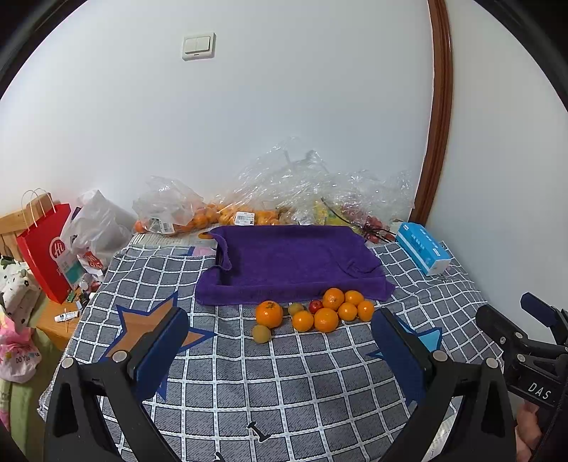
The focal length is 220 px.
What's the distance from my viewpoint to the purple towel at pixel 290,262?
467 millimeters.

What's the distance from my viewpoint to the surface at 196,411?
200 millimeters.

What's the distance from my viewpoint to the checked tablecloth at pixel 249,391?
232 millimeters.

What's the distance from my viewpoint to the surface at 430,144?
586 millimeters.

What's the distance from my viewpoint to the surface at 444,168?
585 millimeters.

